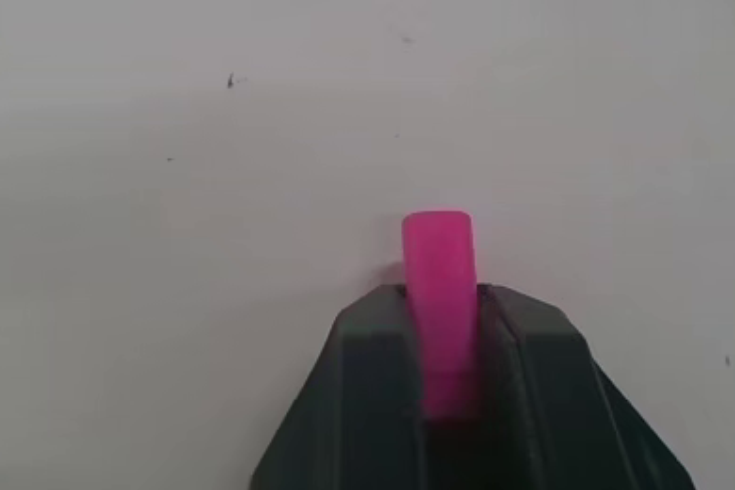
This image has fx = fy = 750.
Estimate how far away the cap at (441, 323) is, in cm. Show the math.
Actual size ≈ 2.6 cm
Edge pixels: (436, 212), (447, 419)
Size in the image = √((447 − 436)² + (419 − 212)²) = 207 px
Distance = focal length × actual size ÷ size in the image = 750 × 2.6 ÷ 207 = 9.4 cm
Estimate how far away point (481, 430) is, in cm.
8.8
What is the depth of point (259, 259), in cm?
11.1
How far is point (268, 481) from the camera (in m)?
0.067
